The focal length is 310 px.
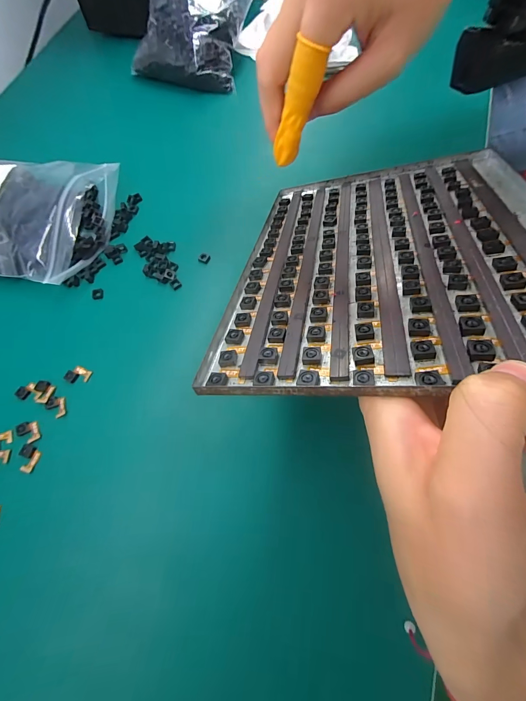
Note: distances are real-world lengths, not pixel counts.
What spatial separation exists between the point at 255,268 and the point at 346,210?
0.315ft

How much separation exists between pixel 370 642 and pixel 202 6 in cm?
65.3

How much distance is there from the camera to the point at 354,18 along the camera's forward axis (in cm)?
15.2

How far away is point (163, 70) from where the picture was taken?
0.377m

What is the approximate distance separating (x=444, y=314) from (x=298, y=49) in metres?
0.154

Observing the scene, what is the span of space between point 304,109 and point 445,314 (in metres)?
0.141

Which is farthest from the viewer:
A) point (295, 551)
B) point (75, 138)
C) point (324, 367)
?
point (75, 138)

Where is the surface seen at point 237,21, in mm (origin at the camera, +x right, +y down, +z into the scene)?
(-30, -380, 362)

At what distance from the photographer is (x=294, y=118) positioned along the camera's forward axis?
0.606 ft

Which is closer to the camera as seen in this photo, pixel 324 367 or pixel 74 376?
pixel 324 367

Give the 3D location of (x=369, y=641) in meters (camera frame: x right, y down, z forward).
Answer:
(0.090, 0.244, 0.263)

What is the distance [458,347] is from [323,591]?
283mm

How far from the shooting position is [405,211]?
8.99 inches

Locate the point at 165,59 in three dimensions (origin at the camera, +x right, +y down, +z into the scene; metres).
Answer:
(-0.115, -0.342, 0.368)

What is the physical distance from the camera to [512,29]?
7.65 inches

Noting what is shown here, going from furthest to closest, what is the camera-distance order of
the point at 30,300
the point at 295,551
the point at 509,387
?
the point at 295,551
the point at 30,300
the point at 509,387

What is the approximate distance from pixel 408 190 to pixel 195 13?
32.2 centimetres

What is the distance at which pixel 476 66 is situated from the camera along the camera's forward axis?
0.207 metres

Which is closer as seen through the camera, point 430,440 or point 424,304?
point 430,440

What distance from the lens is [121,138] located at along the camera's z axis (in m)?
0.394

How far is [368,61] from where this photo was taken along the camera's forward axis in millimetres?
170

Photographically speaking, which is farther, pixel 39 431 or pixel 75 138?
pixel 75 138

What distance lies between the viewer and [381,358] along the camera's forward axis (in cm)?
14.0
